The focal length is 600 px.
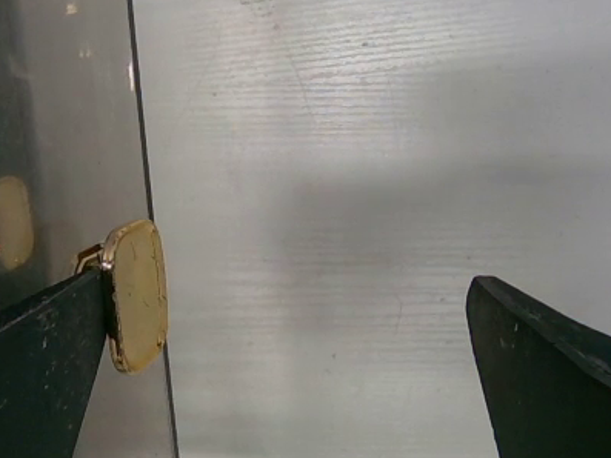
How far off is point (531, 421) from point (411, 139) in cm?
16.7

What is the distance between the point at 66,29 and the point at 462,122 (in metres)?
0.19

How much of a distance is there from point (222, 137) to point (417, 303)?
11.7 cm

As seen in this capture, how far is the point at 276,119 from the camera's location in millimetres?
269

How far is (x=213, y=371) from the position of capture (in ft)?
1.00

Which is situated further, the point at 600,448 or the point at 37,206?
the point at 37,206

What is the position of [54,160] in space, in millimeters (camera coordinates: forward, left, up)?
(295, 123, 34)

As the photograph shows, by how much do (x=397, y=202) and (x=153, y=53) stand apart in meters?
0.13

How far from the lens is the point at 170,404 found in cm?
31.4

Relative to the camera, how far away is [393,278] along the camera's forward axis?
275 mm

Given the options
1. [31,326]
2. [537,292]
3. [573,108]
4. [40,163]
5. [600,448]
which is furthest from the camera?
[40,163]

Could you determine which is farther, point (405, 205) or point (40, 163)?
point (40, 163)

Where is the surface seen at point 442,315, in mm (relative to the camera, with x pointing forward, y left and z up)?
(275, -63, -40)

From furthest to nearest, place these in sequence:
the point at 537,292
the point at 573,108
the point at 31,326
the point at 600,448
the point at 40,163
the point at 40,163 > the point at 537,292 > the point at 573,108 > the point at 31,326 > the point at 600,448

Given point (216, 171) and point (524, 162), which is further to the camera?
point (216, 171)

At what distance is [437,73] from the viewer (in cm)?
25.1

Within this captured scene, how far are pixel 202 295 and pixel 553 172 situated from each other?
171mm

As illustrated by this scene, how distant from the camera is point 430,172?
261 mm

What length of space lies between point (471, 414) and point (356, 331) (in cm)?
6.7

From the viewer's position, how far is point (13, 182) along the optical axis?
257 mm

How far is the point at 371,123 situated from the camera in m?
0.26

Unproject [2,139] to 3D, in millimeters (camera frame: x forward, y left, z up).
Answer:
(269, 136, 40)

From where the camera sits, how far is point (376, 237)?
0.894ft
